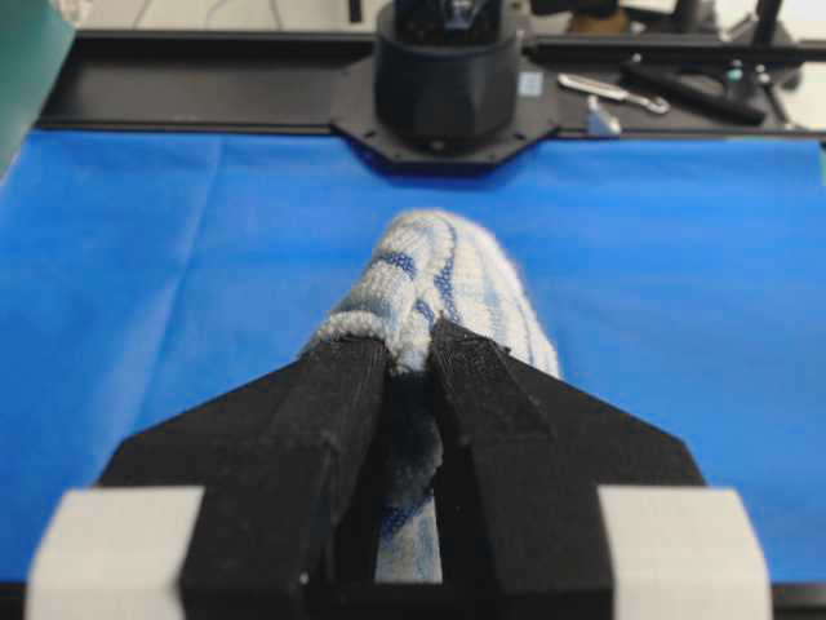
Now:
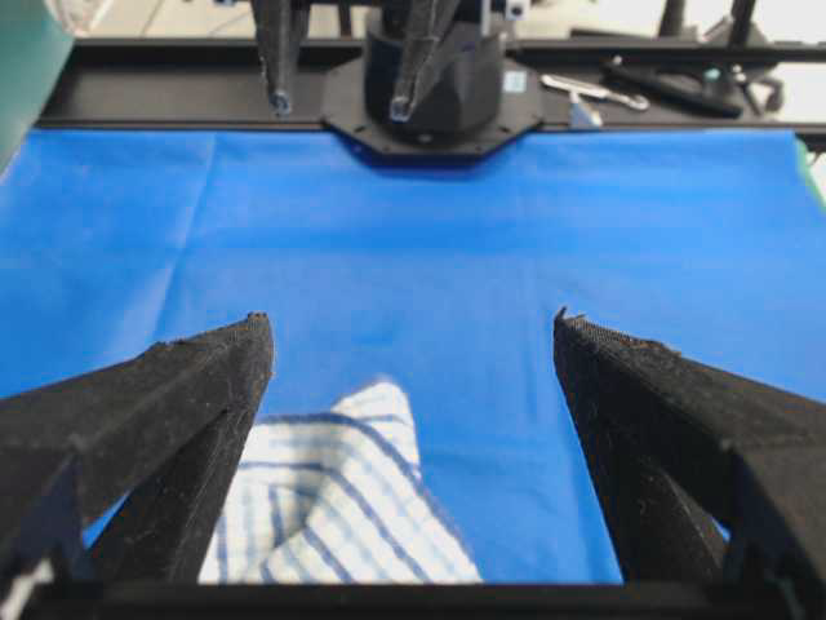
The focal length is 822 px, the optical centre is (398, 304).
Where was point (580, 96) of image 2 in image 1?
[598, 98]
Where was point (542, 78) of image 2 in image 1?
[559, 77]
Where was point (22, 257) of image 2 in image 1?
[22, 270]
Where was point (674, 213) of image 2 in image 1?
[694, 230]
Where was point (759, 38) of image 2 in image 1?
[785, 36]
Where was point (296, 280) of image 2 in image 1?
[302, 299]
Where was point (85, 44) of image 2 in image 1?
[88, 36]
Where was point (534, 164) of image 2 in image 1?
[549, 174]
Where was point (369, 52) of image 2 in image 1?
[380, 52]
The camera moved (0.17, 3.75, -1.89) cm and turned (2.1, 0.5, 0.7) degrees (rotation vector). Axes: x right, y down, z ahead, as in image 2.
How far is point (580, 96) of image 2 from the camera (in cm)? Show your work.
Match in image 1: (598, 98)
Lens distortion: small
With the camera's turn undone = (598, 98) rotated by (-2.1, -0.5, -0.7) degrees = (586, 128)
Shift in y = 128 - 96 = 32 px
Pixels from centre = 128 - 304 = -176 px
Depth = (focal length * move down - pixels from centre * move ahead) / shift = (822 * 3.75 - (-176) * (-1.89)) / 32 = (3082.5 - 332.64) / 32 = 2749.86 / 32 = 85.9 cm
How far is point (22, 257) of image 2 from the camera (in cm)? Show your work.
Match in image 1: (22, 270)
Lens distortion: small
With the camera's turn undone = (22, 270) rotated by (-2.1, -0.5, -0.7) degrees = (13, 305)
Shift in y = 305 - 257 = 48 px
Pixels from centre = 305 - 304 = 1 px
Depth = (focal length * move down - pixels from centre * move ahead) / shift = (822 * 3.75 - 1 * (-1.89)) / 48 = (3082.5 - (-1.89)) / 48 = 3084.39 / 48 = 64.3 cm
